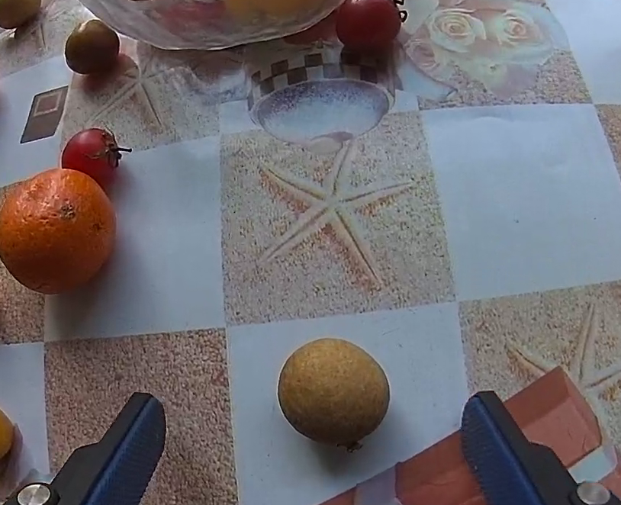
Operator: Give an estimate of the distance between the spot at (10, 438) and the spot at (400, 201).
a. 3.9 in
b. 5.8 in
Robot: b. 5.8 in
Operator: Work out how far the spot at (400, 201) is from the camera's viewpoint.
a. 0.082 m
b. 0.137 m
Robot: b. 0.137 m
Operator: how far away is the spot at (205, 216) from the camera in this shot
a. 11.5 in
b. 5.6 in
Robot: b. 5.6 in
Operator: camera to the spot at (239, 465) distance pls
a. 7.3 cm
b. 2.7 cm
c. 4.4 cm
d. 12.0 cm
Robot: d. 12.0 cm
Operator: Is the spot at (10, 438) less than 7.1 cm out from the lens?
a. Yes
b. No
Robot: b. No
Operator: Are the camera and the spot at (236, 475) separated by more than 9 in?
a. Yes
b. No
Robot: b. No
